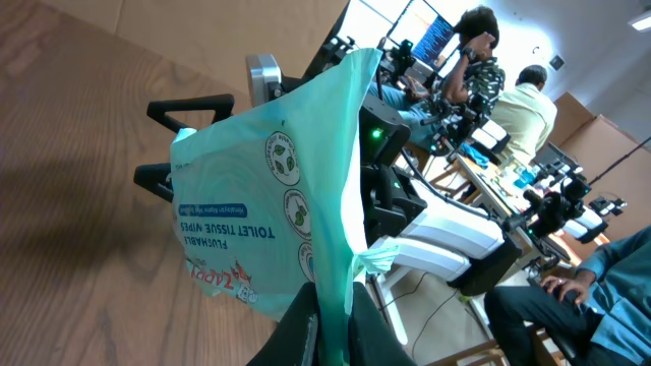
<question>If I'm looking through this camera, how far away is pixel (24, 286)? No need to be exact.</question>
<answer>It's 12 inches away.</answer>
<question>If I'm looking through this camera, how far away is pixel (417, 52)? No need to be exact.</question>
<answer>It's 109 inches away.</answer>
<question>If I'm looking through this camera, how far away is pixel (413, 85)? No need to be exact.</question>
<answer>It's 86 inches away.</answer>
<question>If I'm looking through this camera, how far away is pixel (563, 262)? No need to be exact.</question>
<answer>It's 57 inches away.</answer>
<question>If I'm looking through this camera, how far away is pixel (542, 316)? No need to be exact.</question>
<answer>It's 45 inches away.</answer>
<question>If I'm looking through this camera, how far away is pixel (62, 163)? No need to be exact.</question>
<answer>It's 16 inches away.</answer>
